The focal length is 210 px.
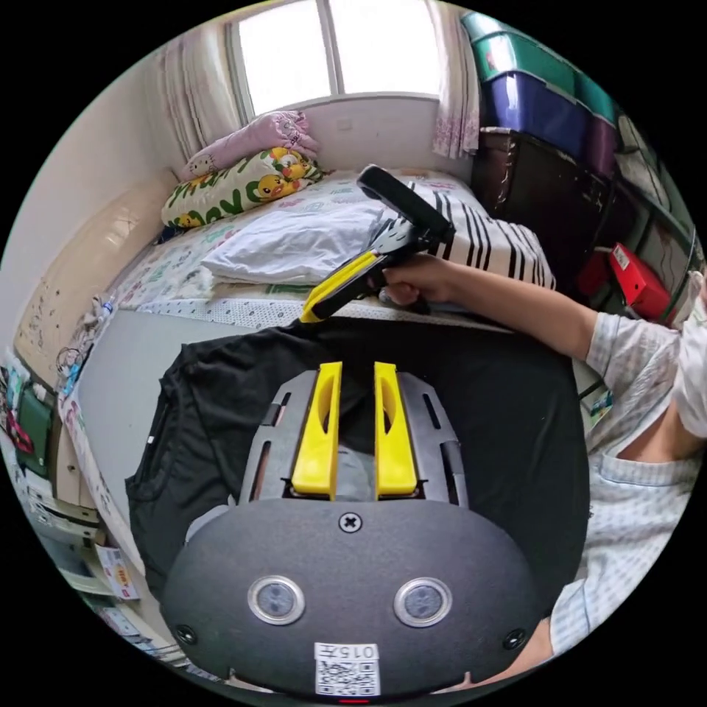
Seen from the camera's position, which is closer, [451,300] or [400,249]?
[400,249]

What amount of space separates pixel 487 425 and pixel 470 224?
0.36 meters

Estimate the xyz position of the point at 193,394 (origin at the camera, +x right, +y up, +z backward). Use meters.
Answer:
(-0.271, -0.057, -0.280)

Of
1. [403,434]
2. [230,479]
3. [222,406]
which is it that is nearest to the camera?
[403,434]

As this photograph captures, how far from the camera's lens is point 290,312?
1.175 ft

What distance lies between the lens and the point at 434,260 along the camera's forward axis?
0.789 feet

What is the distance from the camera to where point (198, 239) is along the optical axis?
77.3cm

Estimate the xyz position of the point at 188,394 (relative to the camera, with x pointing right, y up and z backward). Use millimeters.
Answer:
(-290, -59, -286)

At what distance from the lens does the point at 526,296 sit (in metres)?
0.23

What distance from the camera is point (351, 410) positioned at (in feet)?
0.81

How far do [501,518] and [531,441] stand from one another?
10.0cm

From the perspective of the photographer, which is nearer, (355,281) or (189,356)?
(355,281)

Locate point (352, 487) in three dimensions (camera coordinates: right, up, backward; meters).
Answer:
(-0.003, -0.139, -0.202)

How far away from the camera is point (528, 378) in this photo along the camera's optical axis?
23.2 cm

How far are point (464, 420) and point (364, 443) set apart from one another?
0.401ft

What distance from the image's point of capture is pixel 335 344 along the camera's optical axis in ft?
0.98

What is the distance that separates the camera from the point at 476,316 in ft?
1.00

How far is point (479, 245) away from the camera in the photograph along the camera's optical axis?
11.35 inches

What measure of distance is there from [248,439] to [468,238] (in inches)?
18.05

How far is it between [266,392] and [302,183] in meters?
1.32

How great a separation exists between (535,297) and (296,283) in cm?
42.7

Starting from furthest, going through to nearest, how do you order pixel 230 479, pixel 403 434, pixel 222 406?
pixel 222 406 → pixel 230 479 → pixel 403 434

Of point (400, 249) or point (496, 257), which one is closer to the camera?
point (400, 249)
